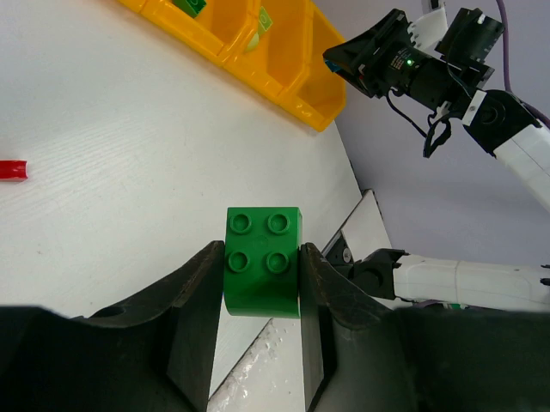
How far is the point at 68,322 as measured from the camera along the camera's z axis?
0.040 metres

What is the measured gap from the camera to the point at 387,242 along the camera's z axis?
0.855 m

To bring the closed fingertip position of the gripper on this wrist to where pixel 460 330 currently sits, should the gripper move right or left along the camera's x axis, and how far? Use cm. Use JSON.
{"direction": "right", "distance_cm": 2.4}

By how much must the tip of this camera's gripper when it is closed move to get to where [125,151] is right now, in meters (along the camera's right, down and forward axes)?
(-0.156, -0.083, 0.219)

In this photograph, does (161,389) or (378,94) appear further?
(378,94)

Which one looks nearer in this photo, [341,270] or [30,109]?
[30,109]

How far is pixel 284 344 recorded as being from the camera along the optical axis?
1.738 feet

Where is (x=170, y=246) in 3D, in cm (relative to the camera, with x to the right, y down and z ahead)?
(-12.0, 4.2, 39.9)

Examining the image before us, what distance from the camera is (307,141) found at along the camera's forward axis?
0.637 m

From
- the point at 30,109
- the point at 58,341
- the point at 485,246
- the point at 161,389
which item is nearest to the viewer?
the point at 58,341

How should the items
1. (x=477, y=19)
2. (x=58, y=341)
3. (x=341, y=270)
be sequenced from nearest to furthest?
(x=58, y=341)
(x=477, y=19)
(x=341, y=270)

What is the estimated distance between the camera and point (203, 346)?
10.0 cm

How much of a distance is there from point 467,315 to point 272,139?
54.4cm

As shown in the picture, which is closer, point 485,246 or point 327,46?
point 327,46

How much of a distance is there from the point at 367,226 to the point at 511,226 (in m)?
0.292

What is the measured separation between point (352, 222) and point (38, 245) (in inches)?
22.82

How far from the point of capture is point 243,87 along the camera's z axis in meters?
0.521

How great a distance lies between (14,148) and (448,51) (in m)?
0.483

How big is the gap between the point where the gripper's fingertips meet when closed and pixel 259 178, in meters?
0.385

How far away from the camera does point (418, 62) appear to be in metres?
0.435

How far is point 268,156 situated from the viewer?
0.547m

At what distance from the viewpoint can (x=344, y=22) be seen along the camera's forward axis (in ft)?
2.179

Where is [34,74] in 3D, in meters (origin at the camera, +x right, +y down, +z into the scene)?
(-0.221, -0.128, 0.309)

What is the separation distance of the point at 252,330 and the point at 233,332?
37mm

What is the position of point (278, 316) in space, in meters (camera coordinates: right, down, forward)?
(0.003, 0.045, 0.142)

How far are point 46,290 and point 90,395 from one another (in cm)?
31.4

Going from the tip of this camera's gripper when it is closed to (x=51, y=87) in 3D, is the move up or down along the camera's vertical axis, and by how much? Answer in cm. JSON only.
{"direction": "up", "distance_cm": 13.5}
